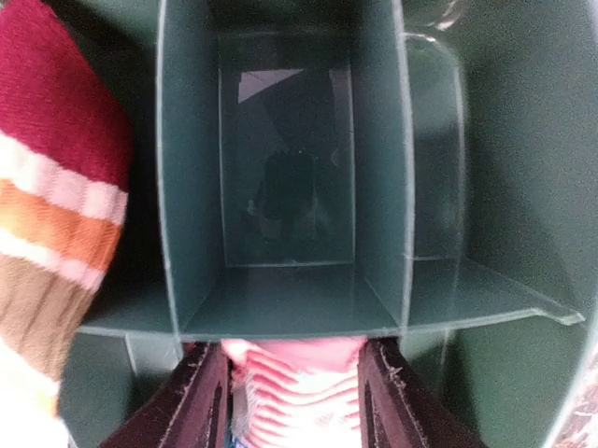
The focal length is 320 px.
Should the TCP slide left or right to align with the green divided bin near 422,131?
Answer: right
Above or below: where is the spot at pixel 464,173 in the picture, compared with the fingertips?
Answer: above
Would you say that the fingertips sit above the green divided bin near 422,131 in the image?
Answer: no
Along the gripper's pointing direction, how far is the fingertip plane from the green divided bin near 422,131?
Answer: 0.084 meters
